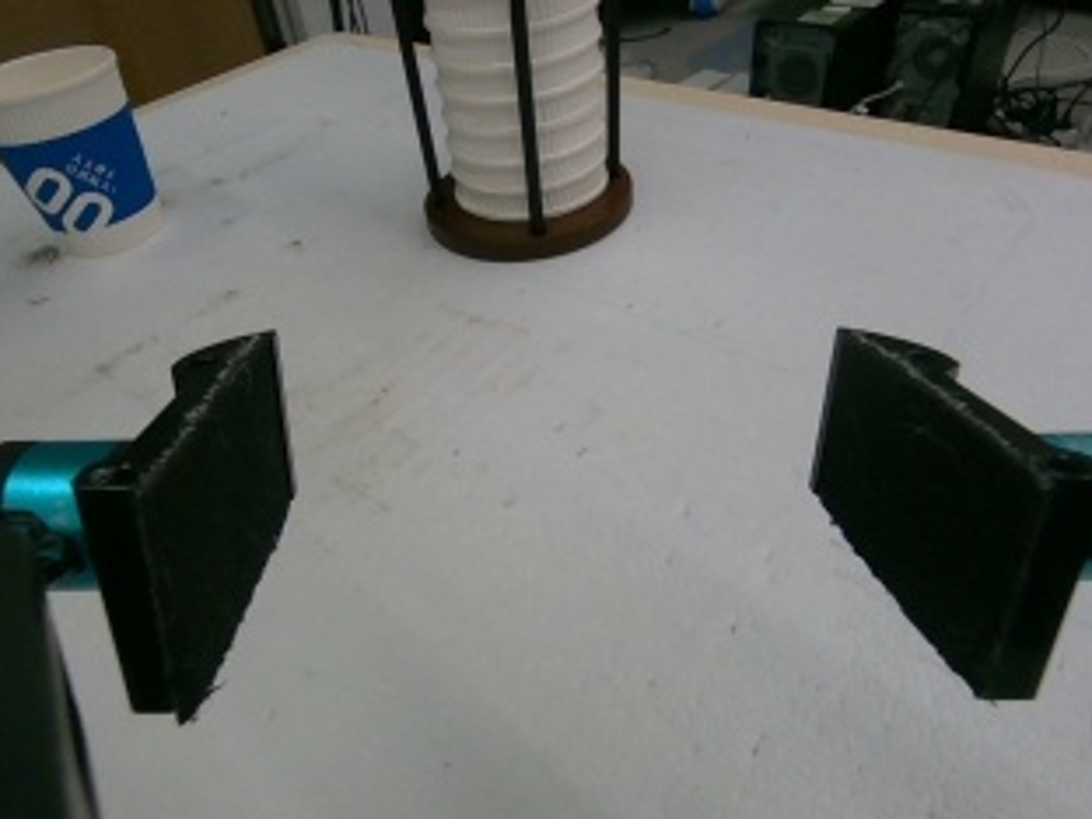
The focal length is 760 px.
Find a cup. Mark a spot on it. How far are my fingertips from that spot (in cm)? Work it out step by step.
Where the fingertips would meet: at (553, 463), depth: about 11.2 cm
Cup: at (43, 103), depth: about 37.0 cm
Ahead = object depth - fingertip depth = 37.0 - 11.2 = 25.8 cm
Right of the fingertips: about -22.9 cm
Down from the fingertips: about -16.1 cm
Total distance = sqrt(ahead^2 + right^2 + down^2) = sqrt(25.8^2 + (-22.9)^2 + (-16.1)^2) = 38.1 cm
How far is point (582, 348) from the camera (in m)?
0.305
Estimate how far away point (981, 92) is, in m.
1.591
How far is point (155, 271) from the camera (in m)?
0.403
